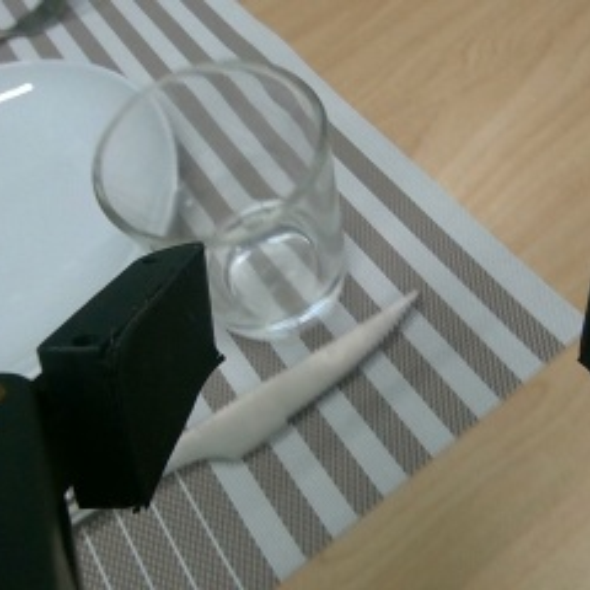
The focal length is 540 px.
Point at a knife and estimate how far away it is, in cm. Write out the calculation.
Pixel: (222, 438)
Edges: (168, 473), (392, 330)
Size in pixels = sqrt((392 - 168)^2 + (473 - 330)^2) = 266 px
Real size: about 10.2 cm
Depth = focal length * real size / size in pixels = 540 * 10.2 / 266 = 20.7 cm
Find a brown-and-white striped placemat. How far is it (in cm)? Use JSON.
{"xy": [244, 517], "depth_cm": 19.4}
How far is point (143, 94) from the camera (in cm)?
17.7
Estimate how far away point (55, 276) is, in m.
0.250
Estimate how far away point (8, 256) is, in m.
0.258
